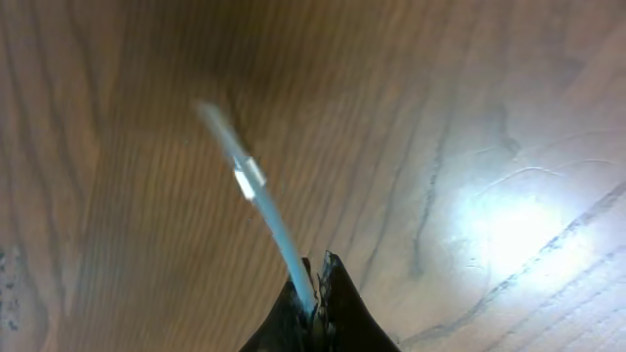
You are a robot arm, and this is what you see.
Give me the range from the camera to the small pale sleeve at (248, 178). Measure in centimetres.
16.0 centimetres
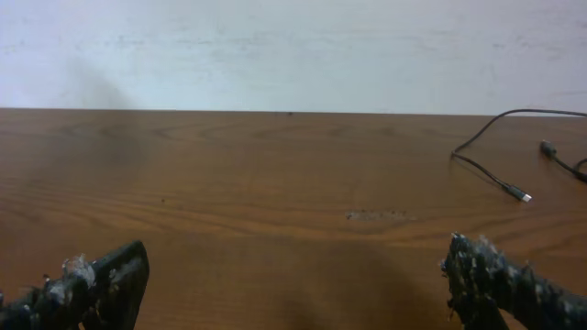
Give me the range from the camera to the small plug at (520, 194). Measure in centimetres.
36.7 centimetres
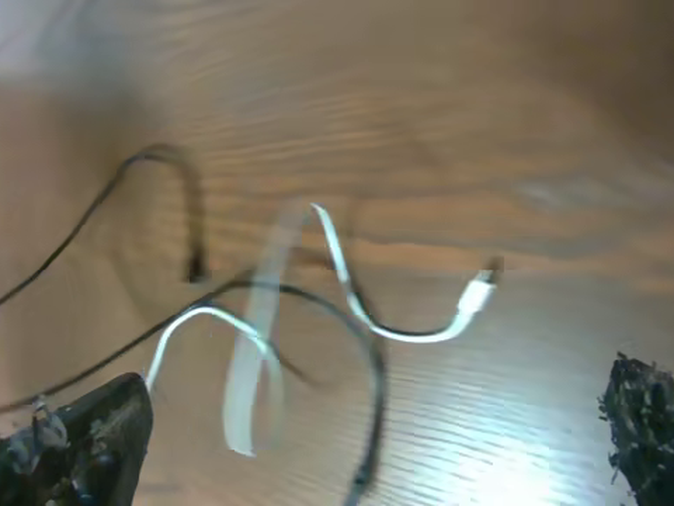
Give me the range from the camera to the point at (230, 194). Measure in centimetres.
34.5 centimetres
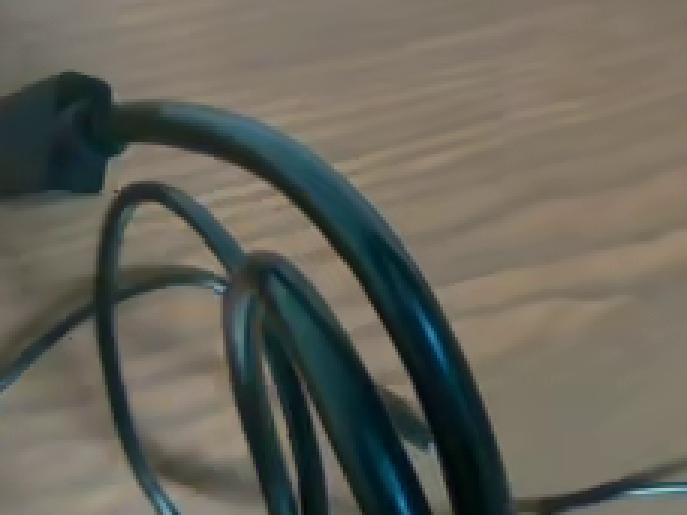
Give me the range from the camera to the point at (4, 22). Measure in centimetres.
34.2 centimetres
